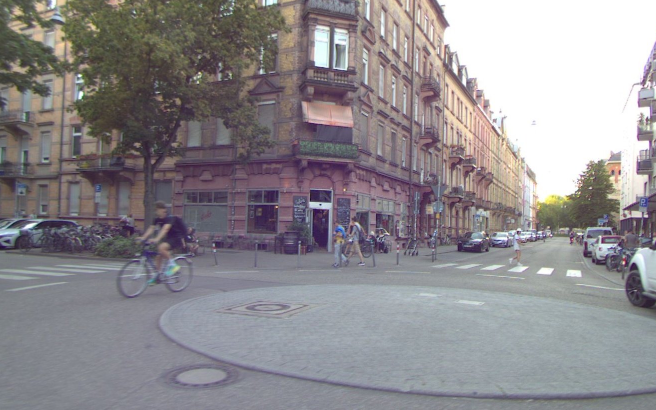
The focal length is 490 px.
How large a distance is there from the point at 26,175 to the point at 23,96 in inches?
222

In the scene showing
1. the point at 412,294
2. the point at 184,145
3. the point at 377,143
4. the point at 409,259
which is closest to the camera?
the point at 412,294

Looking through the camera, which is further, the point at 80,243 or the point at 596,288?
the point at 80,243

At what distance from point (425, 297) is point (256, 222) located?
18.8 m

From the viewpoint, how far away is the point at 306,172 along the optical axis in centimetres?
2477

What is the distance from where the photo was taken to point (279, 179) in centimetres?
2473

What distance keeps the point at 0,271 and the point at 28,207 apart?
67.5 feet

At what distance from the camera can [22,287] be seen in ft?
32.5

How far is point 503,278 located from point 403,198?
2088 cm

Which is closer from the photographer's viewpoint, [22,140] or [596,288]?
[596,288]

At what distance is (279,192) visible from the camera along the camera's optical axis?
80.8ft

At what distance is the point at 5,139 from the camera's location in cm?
3555

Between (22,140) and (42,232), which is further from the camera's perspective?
(22,140)

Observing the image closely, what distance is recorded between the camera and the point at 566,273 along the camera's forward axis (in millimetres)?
16392

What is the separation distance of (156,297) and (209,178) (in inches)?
740

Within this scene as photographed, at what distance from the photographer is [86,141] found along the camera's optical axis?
1242 inches

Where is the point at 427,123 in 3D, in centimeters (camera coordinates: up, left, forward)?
(634, -801, 4006)

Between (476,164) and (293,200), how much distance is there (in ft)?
135

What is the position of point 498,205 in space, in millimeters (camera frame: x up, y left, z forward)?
(-13, -24810, 72235)

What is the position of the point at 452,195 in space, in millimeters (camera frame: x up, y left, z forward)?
(775, -11516, 45690)

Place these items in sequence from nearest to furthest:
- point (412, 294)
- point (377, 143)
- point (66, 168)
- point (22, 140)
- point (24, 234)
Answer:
point (412, 294) < point (24, 234) < point (377, 143) < point (66, 168) < point (22, 140)

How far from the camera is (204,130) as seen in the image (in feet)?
89.0

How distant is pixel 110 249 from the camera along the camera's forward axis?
20222mm
